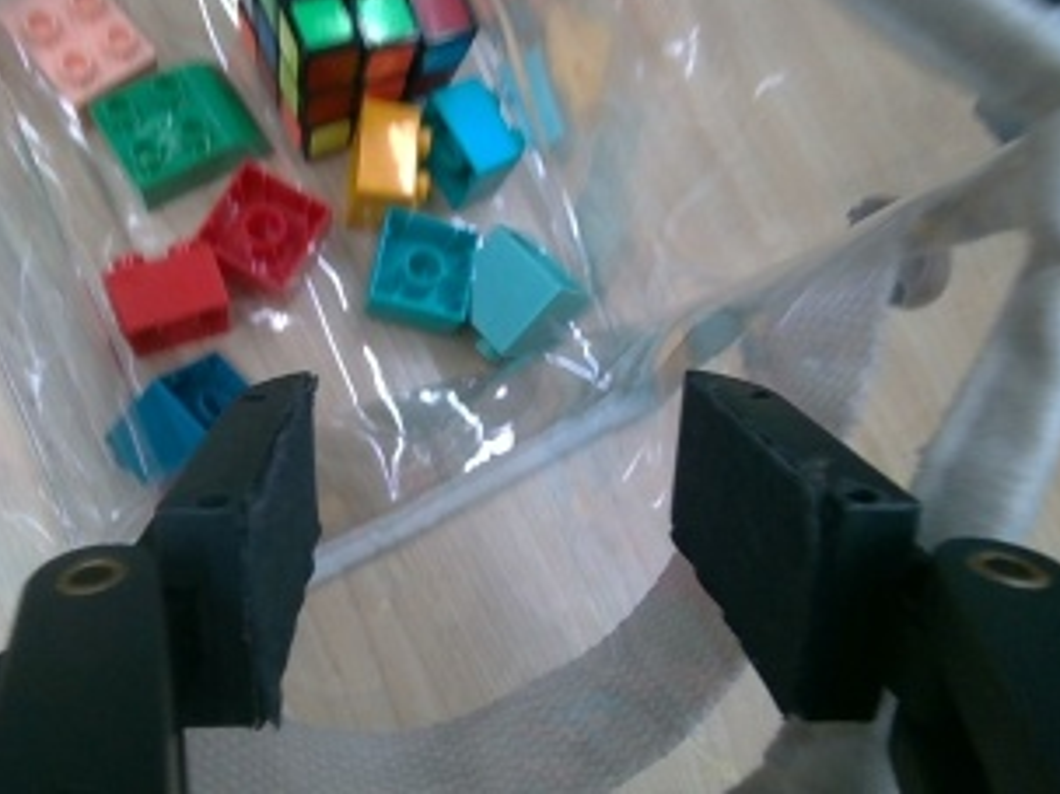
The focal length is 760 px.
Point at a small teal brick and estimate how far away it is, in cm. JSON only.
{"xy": [425, 246], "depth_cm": 24.7}
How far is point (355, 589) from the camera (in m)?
0.241
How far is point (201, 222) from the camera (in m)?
0.252
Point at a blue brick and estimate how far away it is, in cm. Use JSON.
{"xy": [477, 145], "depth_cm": 24.7}
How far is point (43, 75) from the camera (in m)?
0.231
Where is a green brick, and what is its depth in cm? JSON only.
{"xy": [180, 127], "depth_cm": 23.4}
